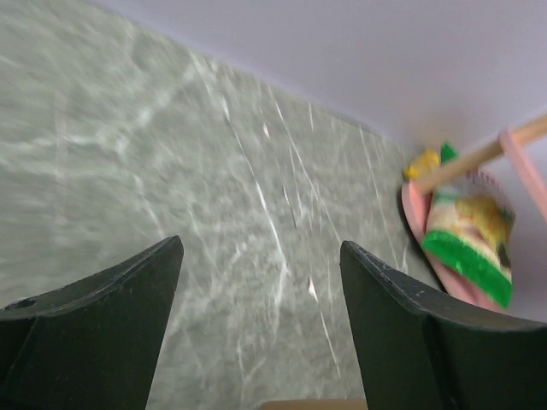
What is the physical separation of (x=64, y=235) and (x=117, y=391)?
0.489 ft

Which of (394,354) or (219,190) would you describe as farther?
(219,190)

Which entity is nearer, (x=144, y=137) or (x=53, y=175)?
(x=53, y=175)

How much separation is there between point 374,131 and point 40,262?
0.621m

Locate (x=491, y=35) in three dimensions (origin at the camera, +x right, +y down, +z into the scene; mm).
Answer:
(336, -263, 506)

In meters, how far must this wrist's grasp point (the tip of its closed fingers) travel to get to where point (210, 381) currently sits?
0.136

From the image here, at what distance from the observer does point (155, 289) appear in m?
0.119

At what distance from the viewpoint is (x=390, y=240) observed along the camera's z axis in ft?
1.680

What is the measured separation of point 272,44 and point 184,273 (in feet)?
1.044

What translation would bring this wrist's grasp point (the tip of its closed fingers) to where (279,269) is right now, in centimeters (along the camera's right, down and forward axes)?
(1.2, 4.2, 17.3)

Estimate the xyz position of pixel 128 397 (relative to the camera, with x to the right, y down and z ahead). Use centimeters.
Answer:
(-4.3, 5.7, 9.9)

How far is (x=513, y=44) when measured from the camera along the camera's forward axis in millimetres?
539

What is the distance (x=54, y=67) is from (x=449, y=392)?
1.022 feet

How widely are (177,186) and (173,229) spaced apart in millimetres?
41

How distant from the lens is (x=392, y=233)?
52.7 centimetres

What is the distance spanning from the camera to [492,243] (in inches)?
20.04

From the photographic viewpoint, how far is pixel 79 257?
208 mm

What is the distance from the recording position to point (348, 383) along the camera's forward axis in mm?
319

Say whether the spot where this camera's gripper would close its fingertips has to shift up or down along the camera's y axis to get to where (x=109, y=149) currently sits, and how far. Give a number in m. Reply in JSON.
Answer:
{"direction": "up", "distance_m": 0.062}

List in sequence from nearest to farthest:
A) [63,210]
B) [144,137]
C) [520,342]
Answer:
[520,342] < [63,210] < [144,137]

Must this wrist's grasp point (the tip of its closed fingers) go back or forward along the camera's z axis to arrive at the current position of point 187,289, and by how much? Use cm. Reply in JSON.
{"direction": "forward", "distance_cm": 10.0}

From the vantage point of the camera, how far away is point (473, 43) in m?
0.514

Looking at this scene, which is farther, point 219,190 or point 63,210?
point 219,190

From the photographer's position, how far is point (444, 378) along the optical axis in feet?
0.200

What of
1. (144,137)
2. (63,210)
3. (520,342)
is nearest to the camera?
(520,342)

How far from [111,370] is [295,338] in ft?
0.759

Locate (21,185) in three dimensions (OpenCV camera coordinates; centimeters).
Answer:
(-15.4, -1.3, 20.4)
